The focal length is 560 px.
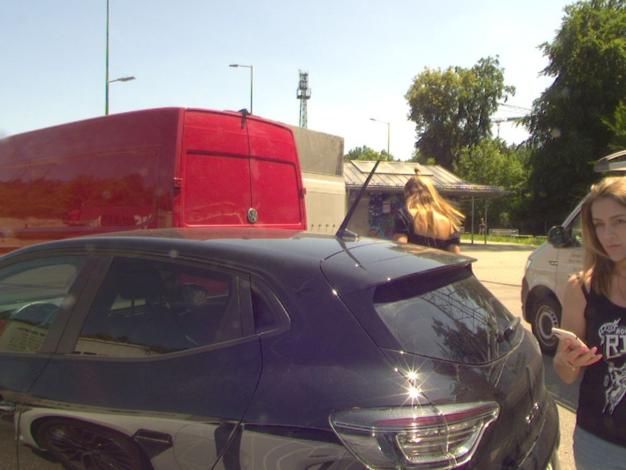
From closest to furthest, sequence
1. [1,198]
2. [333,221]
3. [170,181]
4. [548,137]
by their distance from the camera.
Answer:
[170,181] < [1,198] < [333,221] < [548,137]

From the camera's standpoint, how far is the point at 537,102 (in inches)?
2163

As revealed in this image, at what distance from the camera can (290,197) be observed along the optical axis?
6057 mm

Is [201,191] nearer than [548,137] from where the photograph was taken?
Yes

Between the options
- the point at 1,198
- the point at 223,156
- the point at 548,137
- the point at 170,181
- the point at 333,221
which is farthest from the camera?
the point at 548,137

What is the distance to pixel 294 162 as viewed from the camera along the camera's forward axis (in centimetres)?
616

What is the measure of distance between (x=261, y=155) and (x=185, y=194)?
1010 mm

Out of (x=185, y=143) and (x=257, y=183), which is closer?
(x=185, y=143)

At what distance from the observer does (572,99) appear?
48528 mm

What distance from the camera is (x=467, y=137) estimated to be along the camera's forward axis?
6196 cm

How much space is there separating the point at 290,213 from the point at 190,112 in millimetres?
1524

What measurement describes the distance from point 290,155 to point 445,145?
60.0 metres

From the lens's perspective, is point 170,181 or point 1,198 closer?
point 170,181

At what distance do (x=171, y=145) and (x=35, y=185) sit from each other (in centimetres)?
237

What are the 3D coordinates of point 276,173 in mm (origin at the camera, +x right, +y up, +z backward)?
(-380, 615, -5881)

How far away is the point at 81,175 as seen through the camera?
5.89m

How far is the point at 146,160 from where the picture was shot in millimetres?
5213

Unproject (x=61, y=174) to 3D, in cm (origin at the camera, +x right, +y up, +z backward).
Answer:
(-266, 62, -611)

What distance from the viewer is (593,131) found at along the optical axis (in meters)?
49.7

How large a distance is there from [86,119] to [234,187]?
6.14 ft

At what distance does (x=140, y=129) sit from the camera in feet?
17.5

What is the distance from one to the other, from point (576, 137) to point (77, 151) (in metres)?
48.9

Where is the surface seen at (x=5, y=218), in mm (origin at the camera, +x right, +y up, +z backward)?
(-3634, 192, -6879)
